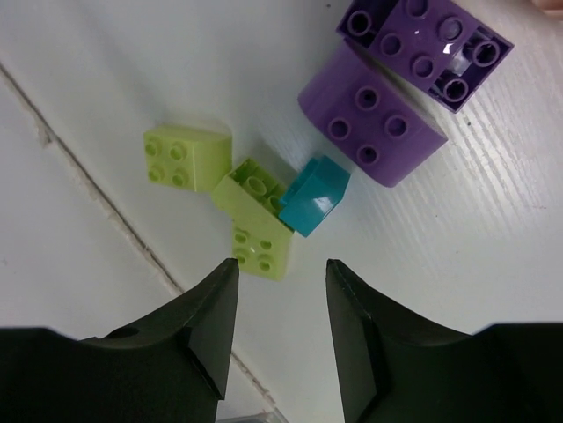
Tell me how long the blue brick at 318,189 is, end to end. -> About 4.2 cm.
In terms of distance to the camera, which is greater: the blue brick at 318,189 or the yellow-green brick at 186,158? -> The yellow-green brick.
